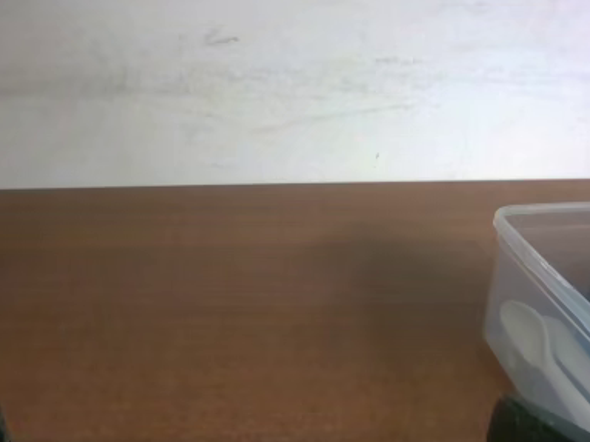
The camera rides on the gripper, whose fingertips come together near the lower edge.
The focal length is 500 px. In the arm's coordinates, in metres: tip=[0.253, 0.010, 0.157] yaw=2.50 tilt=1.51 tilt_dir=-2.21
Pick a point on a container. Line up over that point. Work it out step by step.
Container: pixel (576, 367)
Where the gripper would land: below the image
Offset right in the image ≈ 0.169 m
Offset up in the image ≈ 0.130 m
Image right, in the arm's axes = (cos(yaw), sin(yaw)) = (cos(2.50), sin(2.50)) = (-0.801, 0.598)
Image up, in the arm's axes = (-sin(yaw), cos(yaw)) = (-0.598, -0.801)
Move = offset right × image right + offset up × image up = 0.169 × (-0.801, 0.598) + 0.130 × (-0.598, -0.801) = (-0.213, -0.003) m
Target = tip + move = (0.253, 0.010) + (-0.213, -0.003) = (0.040, 0.007) m
Distance to move = √((-0.213)² + (-0.003)²) = 0.213 m
Lined up before the move (within 0.02 m)? 0.213 ≥ 0.02, so no
